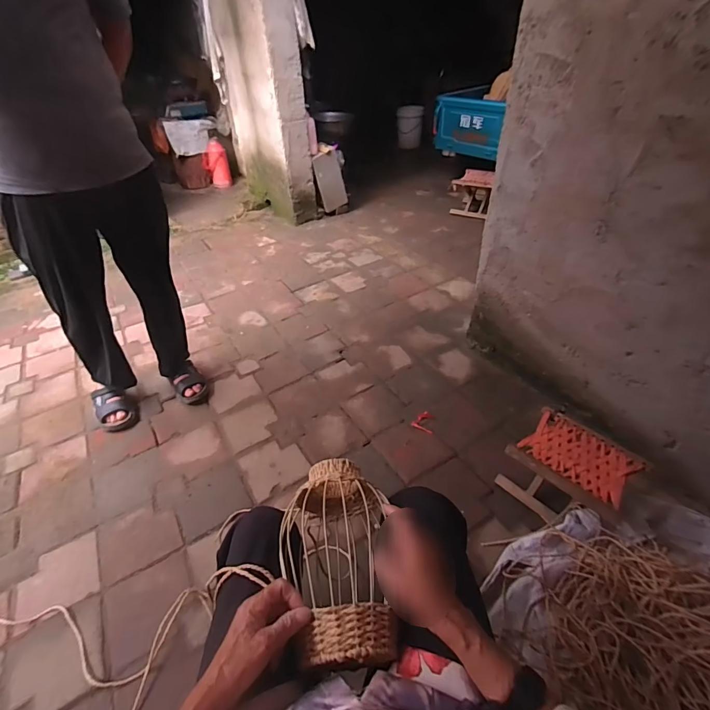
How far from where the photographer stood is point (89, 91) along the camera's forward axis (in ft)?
2.984

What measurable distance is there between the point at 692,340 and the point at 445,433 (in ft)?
2.379

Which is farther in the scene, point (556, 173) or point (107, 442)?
point (107, 442)

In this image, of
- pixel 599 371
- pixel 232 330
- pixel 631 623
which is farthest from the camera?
pixel 232 330

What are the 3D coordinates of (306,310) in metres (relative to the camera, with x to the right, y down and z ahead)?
(-0.251, -0.232, 1.990)

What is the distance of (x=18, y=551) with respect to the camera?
1082 mm

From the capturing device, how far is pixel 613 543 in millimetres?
927

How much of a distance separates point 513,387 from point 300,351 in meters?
0.920

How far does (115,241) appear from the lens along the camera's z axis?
1.152 meters

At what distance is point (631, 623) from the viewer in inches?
30.78

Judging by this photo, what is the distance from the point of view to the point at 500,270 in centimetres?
139.6

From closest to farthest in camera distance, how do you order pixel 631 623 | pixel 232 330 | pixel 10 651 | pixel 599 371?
pixel 631 623
pixel 10 651
pixel 599 371
pixel 232 330

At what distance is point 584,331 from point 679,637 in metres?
0.794

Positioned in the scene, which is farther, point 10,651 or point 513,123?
point 513,123

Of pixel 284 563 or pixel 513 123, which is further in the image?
pixel 513 123

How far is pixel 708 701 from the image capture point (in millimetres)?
660

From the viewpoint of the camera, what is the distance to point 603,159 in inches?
37.78

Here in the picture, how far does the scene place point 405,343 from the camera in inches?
68.49

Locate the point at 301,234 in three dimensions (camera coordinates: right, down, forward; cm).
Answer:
(-38.4, -86.6, 277.1)

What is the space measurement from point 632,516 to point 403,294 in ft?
4.505

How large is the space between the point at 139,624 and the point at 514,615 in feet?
2.878

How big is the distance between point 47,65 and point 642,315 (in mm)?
1550

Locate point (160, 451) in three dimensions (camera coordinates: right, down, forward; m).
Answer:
(-0.674, 0.336, 1.333)
